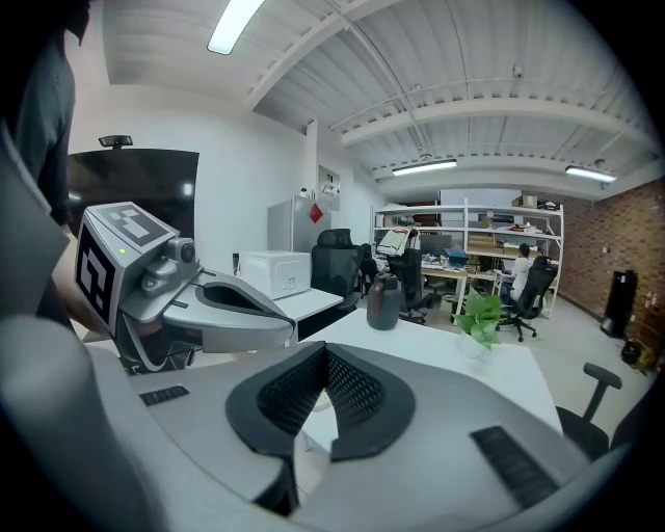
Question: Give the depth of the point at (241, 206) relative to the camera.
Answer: Approximately 147 centimetres.

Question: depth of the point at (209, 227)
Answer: Approximately 126 centimetres.

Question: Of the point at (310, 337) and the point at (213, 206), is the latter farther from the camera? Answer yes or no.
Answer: Yes.

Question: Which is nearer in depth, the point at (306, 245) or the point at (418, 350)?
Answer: The point at (418, 350).

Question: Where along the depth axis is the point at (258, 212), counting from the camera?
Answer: Approximately 161 centimetres.

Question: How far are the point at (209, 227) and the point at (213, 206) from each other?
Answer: Approximately 21 centimetres.

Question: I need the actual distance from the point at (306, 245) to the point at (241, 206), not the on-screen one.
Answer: Approximately 81 centimetres.

